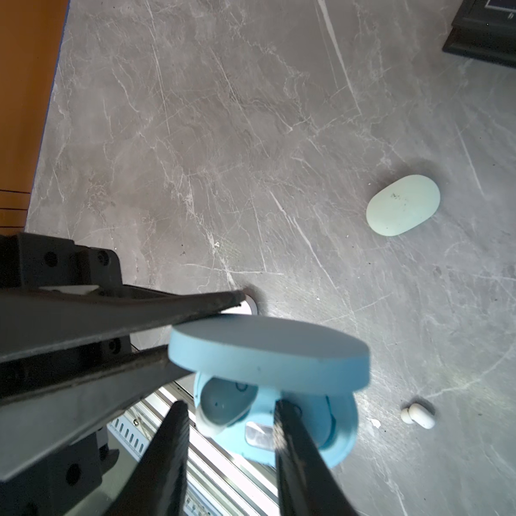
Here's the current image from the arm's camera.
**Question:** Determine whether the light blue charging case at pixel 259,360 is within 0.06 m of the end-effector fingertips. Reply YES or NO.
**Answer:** YES

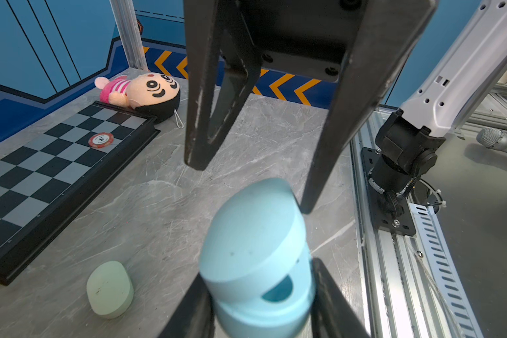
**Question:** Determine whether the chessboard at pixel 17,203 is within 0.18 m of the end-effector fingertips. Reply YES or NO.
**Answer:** NO

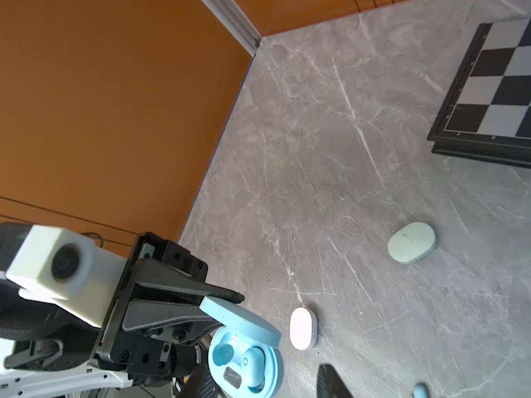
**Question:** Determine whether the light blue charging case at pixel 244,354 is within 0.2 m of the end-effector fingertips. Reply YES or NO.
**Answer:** YES

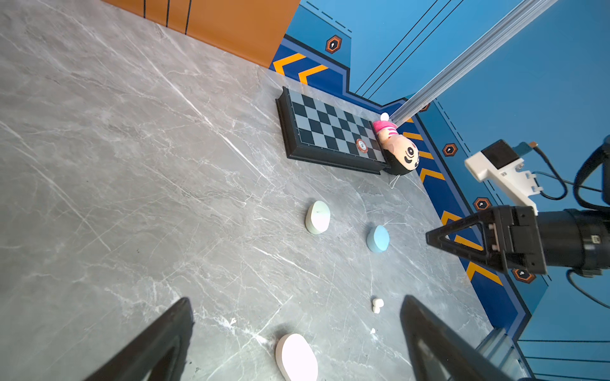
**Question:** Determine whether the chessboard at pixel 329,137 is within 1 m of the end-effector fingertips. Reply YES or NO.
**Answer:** YES

